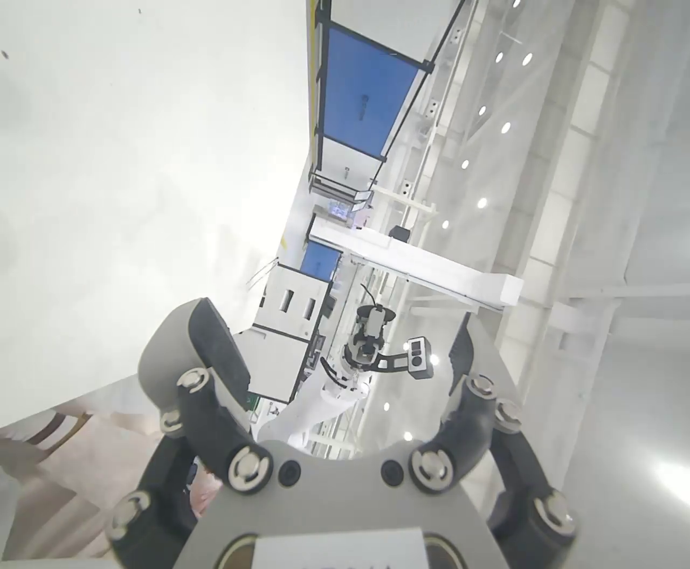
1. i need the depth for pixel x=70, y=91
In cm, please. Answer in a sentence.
Pixel x=70, y=91 lies at roughly 12.2 cm from the camera.
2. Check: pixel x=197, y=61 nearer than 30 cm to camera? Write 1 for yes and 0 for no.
1
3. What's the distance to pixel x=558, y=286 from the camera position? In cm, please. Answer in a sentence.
Relative to the camera, pixel x=558, y=286 sits at a depth of 292.9 cm.
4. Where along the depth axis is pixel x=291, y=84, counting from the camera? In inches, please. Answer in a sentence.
The distance between the lens and pixel x=291, y=84 is 16.6 in.
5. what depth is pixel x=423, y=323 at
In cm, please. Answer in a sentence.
Pixel x=423, y=323 has a depth from the camera of 407.6 cm.
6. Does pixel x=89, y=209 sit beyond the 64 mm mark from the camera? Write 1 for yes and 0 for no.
1
